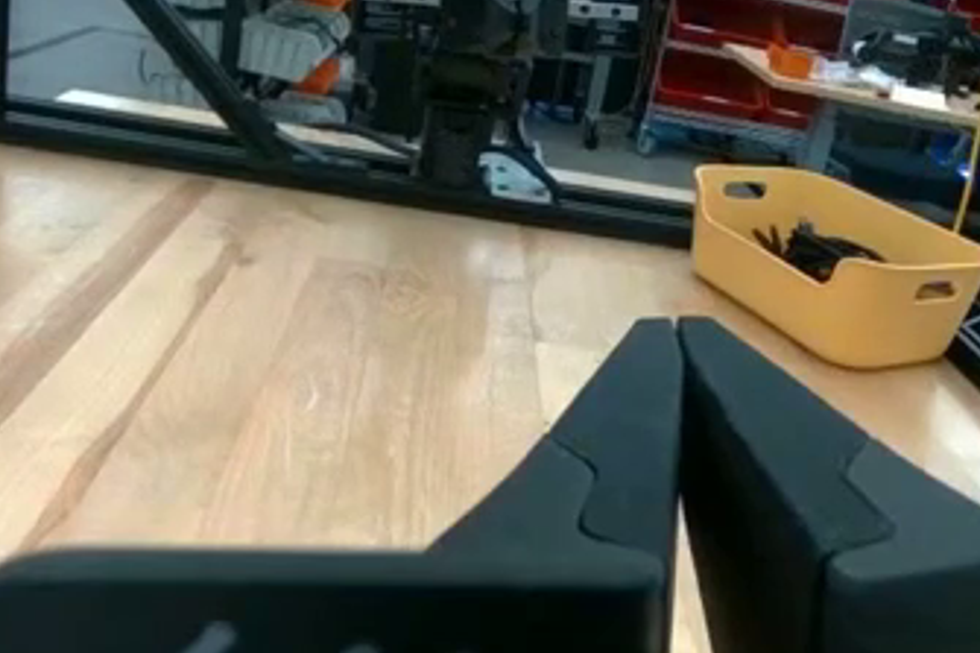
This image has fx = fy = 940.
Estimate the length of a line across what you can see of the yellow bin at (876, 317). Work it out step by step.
Actual size ≈ 20.1 cm
Edges: (696, 208), (957, 327)
Apparent size = sqrt((957 - 696)^2 + (327 - 208)^2) = 287 px
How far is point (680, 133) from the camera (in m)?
4.68
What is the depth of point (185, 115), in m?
0.80
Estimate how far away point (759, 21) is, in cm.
443.4
